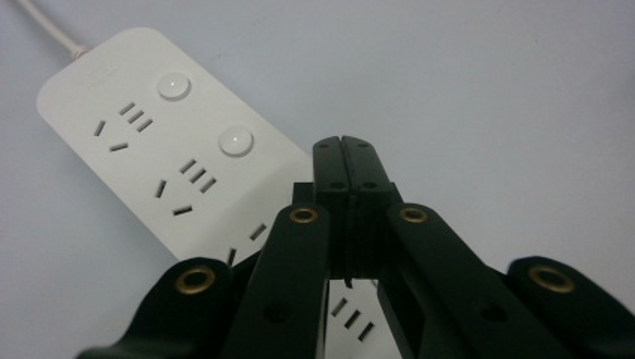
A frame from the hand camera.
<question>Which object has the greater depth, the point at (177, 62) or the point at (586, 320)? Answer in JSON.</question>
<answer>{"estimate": "point at (177, 62)"}</answer>
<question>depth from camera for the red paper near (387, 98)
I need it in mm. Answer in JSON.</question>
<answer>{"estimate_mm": null}</answer>
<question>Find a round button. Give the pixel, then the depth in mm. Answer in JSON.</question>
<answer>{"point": [235, 139], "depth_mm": 143}</answer>
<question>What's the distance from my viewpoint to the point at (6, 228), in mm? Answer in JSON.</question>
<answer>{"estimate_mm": 156}</answer>
